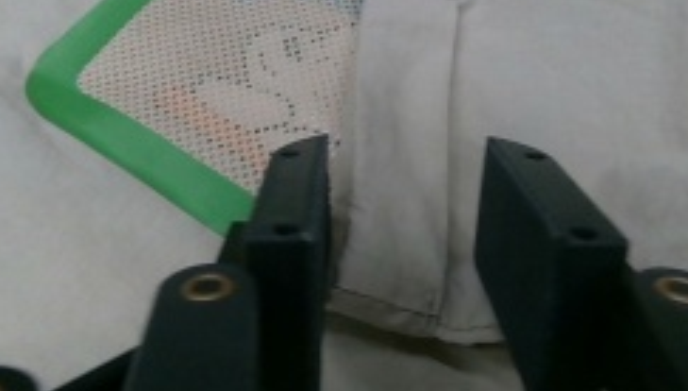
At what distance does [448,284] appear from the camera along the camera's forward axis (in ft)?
0.313

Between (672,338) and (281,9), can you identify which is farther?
(281,9)

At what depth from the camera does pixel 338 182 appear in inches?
3.93

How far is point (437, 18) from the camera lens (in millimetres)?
116

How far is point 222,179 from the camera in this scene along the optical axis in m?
0.112

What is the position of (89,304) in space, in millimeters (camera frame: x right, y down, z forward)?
(-38, 16, 91)

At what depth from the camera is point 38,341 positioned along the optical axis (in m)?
0.090

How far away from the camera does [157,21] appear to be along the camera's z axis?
0.426 ft

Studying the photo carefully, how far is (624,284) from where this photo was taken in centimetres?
7.0

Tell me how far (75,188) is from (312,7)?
0.061 meters

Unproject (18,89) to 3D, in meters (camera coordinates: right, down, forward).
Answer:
(-0.066, -0.022, 0.123)

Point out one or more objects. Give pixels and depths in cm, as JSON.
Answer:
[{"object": "sleeve hem", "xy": [411, 250], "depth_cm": 9.6}, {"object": "pocket", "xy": [406, 162], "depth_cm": 10.0}]

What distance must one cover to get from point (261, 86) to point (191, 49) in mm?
18

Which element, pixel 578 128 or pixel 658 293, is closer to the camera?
pixel 658 293

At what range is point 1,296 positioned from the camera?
0.313 ft

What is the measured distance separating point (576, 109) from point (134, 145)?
82 mm

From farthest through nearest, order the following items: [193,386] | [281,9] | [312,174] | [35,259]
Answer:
[281,9]
[35,259]
[312,174]
[193,386]

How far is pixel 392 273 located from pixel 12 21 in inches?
3.92
